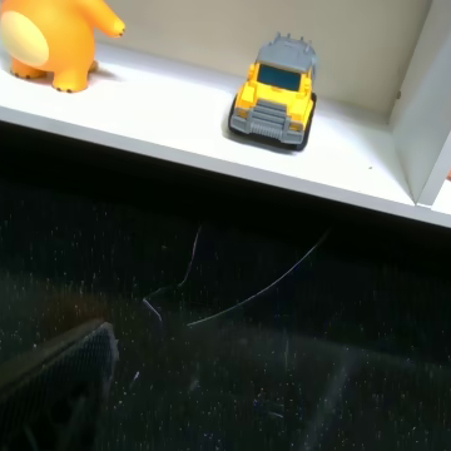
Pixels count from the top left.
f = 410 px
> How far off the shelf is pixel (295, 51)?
approx. 71 millimetres
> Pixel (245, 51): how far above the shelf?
approx. 27 millimetres
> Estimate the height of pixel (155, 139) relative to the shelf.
approx. 0 millimetres
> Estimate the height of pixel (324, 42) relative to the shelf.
approx. 56 millimetres
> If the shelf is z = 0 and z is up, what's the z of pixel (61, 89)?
approx. 0 millimetres
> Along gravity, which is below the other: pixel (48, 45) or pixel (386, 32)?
pixel (48, 45)
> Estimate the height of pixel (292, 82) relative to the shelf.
approx. 52 millimetres
